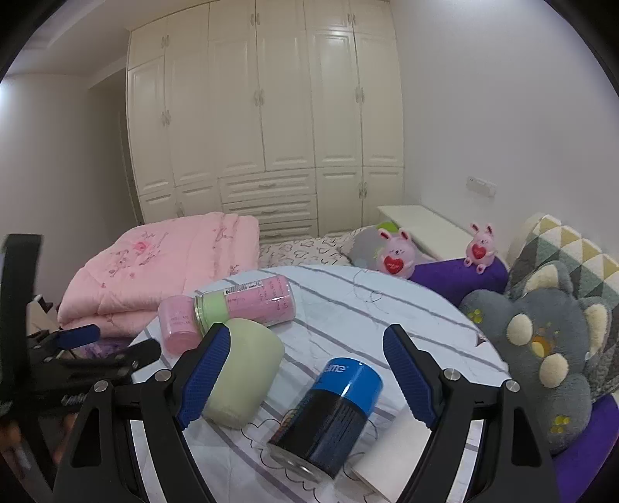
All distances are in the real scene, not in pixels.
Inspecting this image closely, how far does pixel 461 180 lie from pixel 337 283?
1.260 meters

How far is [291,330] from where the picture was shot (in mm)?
322

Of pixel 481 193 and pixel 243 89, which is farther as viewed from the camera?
pixel 243 89

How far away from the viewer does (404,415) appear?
0.153m

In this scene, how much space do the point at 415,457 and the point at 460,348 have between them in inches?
7.45

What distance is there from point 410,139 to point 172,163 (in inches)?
75.82

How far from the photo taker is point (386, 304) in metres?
0.353

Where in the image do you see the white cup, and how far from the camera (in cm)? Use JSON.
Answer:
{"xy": [391, 453], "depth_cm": 12.5}

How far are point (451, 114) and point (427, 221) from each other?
0.730m

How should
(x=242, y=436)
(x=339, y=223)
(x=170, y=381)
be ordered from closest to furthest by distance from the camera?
(x=170, y=381) < (x=242, y=436) < (x=339, y=223)

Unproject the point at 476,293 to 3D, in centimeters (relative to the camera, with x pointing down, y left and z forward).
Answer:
(8.7, -52.9, 60.0)

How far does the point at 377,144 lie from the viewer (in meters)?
1.716

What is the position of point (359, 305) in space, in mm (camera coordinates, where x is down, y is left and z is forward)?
(61, -84, 360)

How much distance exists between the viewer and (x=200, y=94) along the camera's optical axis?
1360 mm

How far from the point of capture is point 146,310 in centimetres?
71.0

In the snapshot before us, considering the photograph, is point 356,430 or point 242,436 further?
point 242,436

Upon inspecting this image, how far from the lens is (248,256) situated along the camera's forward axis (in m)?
1.077

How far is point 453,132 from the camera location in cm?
108.2
